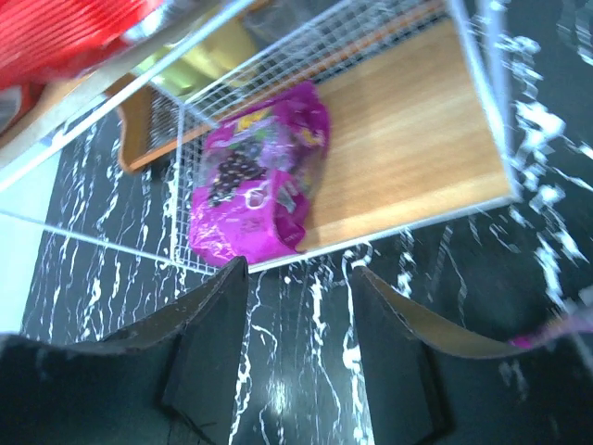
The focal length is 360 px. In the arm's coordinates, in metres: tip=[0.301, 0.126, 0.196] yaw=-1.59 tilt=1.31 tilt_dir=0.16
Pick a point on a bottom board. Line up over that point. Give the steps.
Bottom board: at (417, 157)
Spot straight below the gripper: (425, 321)
Error right in the image: about 0.017 m, after correcting for the viewing angle (in raw pixels, the point is left of the landing spot)
Error up in the image: about 0.138 m
Image right, in the arm's axes = (cos(yaw), sin(yaw)) = (cos(-1.59), sin(-1.59)) = (-0.019, -1.000)
Image up, in the arm's axes = (-sin(yaw), cos(yaw)) = (1.000, -0.019)
Move = error right * image right + error up * image up = 0.017 * (-0.019, -1.000) + 0.138 * (1.000, -0.019) = (0.138, -0.020) m
Goal = tip + move = (0.301, 0.126) + (0.138, -0.020) = (0.439, 0.106) m
Length of the move = sqrt(0.138^2 + (-0.020)^2) = 0.139 m
Lined up to begin with (within 0.02 m)? 0.139 >= 0.02, so no
